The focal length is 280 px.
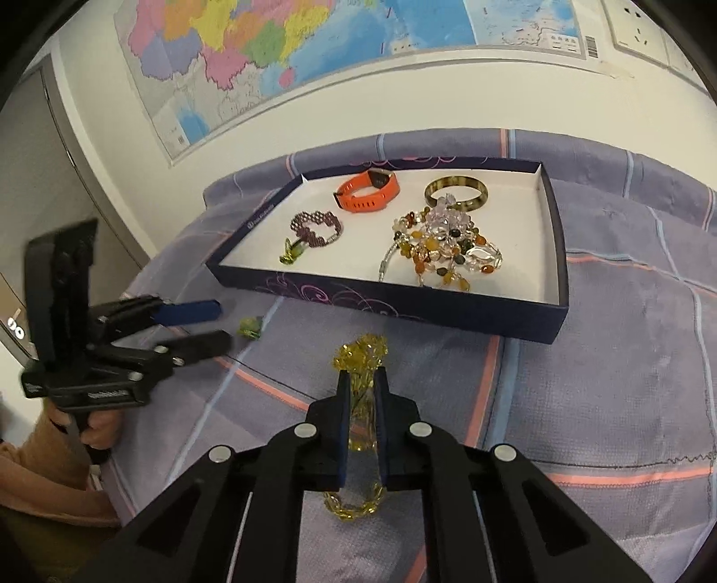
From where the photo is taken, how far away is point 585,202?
18.4cm

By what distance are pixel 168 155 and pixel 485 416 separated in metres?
0.887

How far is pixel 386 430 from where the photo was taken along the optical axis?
7.9 centimetres

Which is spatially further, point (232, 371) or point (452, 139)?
point (452, 139)

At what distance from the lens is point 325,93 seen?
30.9 cm

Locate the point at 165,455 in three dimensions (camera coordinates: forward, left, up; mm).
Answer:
(146, 145, -109)

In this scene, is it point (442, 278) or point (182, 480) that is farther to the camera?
point (442, 278)

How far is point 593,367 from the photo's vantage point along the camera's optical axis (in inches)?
4.13

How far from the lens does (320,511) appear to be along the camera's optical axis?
0.105 m

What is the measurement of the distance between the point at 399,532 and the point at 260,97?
21.82 inches

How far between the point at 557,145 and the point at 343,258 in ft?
0.931

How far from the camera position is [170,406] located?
6.93 inches

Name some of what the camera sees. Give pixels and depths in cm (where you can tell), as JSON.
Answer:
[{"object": "horn bangle", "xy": [457, 191]}, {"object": "yellow bead necklace", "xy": [361, 354]}, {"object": "dark blue tray", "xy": [558, 251], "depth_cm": 13.2}, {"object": "purple beaded bracelet", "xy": [316, 227]}, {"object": "small green-yellow pendant", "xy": [251, 328], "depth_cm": 19.8}, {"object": "orange watch", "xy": [370, 191]}]

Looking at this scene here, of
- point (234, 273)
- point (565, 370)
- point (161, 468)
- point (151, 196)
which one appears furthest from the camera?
point (151, 196)

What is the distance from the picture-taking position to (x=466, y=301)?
0.130 m

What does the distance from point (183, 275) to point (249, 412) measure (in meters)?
0.262

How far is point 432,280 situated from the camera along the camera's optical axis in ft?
0.590

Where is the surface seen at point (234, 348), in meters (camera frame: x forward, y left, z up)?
(0.197, 0.098, -0.030)
